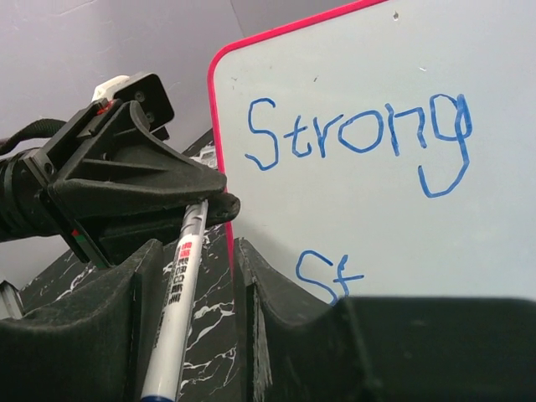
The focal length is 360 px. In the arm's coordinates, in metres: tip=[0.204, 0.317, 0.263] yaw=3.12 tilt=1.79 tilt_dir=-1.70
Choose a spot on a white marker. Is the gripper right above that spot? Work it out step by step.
White marker: pixel (163, 376)
Spot straight below the gripper: (195, 247)
Error right in the image ≈ -0.004 m
Error up in the image ≈ -0.058 m
Image right, in the arm's axes = (cos(yaw), sin(yaw)) = (cos(3.12), sin(3.12)) = (-1.000, 0.022)
Image up, in the arm's axes = (-sin(yaw), cos(yaw)) = (-0.022, -1.000)
Move = error right * image right + error up * image up = -0.004 * (-1.000, 0.022) + (-0.058) * (-0.022, -1.000) = (0.005, 0.058) m
New position = tip + move = (0.204, 0.317) + (0.005, 0.058) = (0.209, 0.375) m
Length of the move = sqrt(0.005^2 + 0.058^2) = 0.058 m
Lined up (within 0.02 m)? 0.058 >= 0.02, so no
